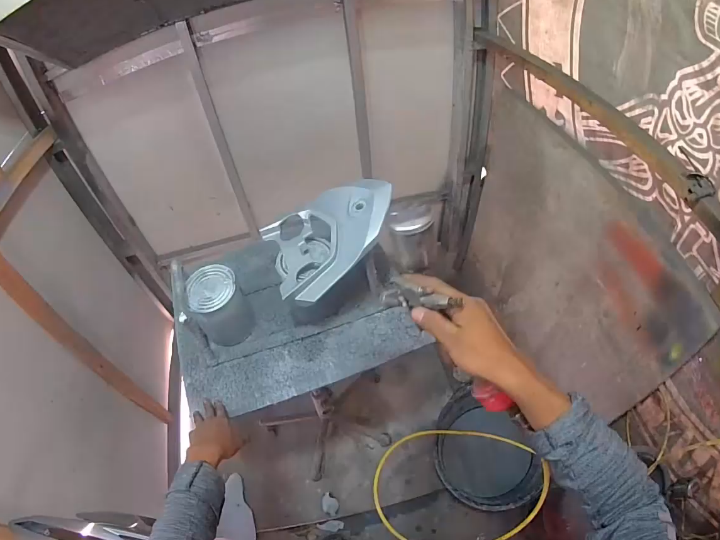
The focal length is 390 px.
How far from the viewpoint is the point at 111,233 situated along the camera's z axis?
4.119 feet

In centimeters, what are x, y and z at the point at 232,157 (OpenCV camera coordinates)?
(-43.6, -39.3, 125.4)

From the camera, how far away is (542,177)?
3.531 ft

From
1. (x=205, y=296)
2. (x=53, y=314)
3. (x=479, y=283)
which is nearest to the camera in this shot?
(x=205, y=296)

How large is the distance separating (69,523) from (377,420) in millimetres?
1134

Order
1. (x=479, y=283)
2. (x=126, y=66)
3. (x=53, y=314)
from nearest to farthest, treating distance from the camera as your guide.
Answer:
(x=53, y=314) → (x=126, y=66) → (x=479, y=283)

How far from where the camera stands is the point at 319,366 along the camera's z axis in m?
0.71

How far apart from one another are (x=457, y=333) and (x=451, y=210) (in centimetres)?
141.6

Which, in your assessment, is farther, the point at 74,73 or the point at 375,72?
the point at 375,72

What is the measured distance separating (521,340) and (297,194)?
3.384ft

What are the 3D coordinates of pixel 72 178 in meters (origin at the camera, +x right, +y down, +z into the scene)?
(-1.004, -0.335, 1.063)

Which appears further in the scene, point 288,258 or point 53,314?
point 53,314

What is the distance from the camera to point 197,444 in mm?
494

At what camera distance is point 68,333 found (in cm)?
88.7

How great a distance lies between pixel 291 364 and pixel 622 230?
83.6 cm

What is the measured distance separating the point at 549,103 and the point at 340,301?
0.83 metres

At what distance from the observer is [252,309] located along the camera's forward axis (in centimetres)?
79.3

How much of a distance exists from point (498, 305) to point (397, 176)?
2.160 ft

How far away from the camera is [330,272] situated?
634 millimetres

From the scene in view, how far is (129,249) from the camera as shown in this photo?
1330mm

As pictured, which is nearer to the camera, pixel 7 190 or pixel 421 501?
pixel 7 190

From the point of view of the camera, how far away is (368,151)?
1407mm

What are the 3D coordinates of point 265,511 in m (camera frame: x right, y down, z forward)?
(-0.326, 0.881, 1.180)
